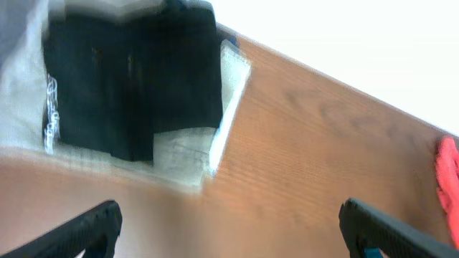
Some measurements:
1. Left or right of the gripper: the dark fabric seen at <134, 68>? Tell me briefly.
Pretty sure it's left.
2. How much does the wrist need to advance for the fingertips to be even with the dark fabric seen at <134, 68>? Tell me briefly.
21 cm along the approach axis.
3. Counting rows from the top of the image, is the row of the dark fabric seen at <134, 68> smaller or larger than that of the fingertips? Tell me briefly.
The row number is smaller for the dark fabric seen at <134, 68>.
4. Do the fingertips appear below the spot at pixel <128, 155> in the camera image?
Yes.
